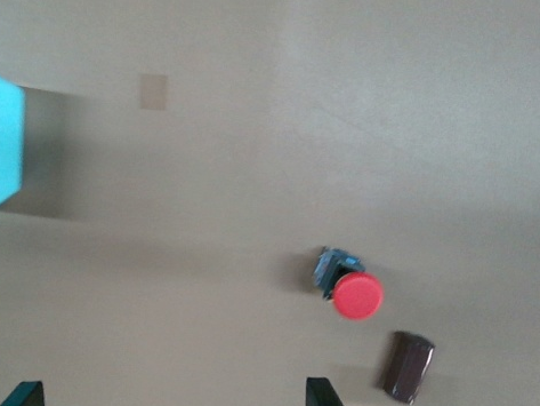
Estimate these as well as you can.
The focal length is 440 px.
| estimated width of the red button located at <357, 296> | 3.8 centimeters |
